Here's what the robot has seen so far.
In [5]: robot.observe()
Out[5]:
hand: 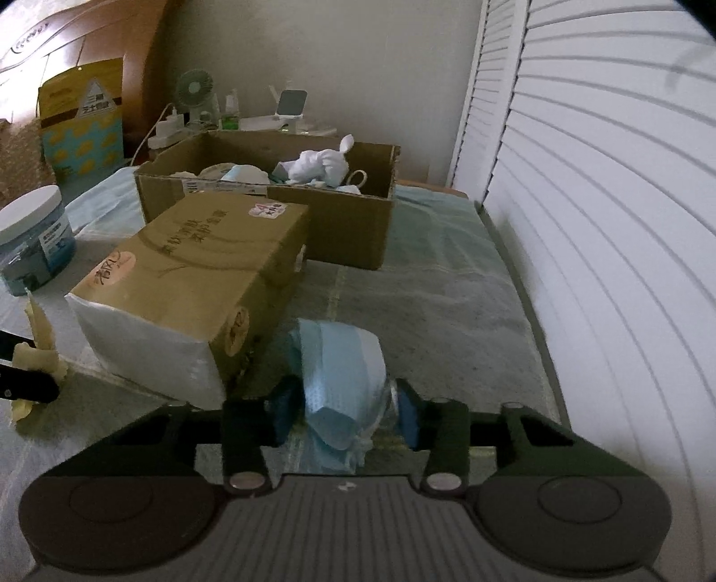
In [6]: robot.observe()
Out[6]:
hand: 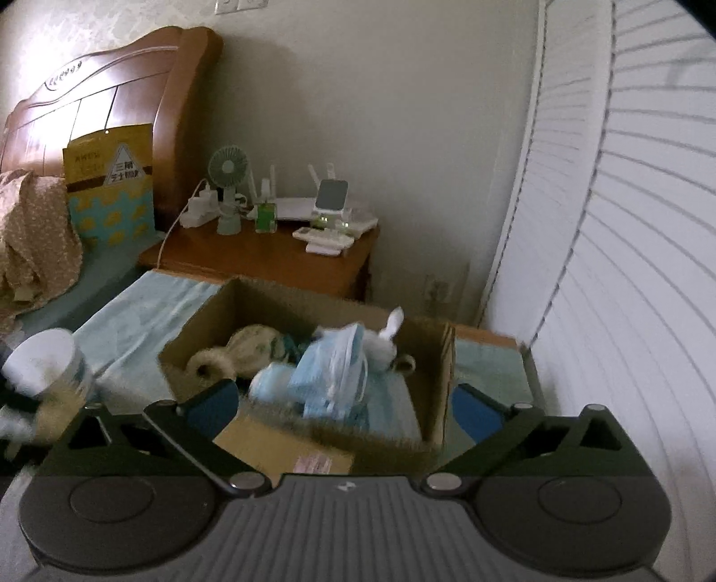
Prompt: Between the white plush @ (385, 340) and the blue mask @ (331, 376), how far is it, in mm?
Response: 75 mm

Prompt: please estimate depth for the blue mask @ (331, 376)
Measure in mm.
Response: 226 mm

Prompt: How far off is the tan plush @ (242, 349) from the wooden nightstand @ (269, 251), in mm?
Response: 441 mm

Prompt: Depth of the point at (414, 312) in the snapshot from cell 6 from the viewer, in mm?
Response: 1025 mm

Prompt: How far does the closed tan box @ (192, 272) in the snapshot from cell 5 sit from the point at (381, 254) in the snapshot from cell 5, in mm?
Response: 149 mm

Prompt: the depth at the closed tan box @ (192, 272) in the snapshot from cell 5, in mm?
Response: 145 mm

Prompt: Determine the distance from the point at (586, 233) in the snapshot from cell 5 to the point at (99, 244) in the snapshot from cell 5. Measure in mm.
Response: 431 mm

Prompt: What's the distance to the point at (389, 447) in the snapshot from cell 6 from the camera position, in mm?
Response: 199 mm

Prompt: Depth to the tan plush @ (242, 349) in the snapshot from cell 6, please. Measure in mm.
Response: 288 mm

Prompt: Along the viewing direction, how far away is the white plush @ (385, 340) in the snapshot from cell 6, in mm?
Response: 284 mm

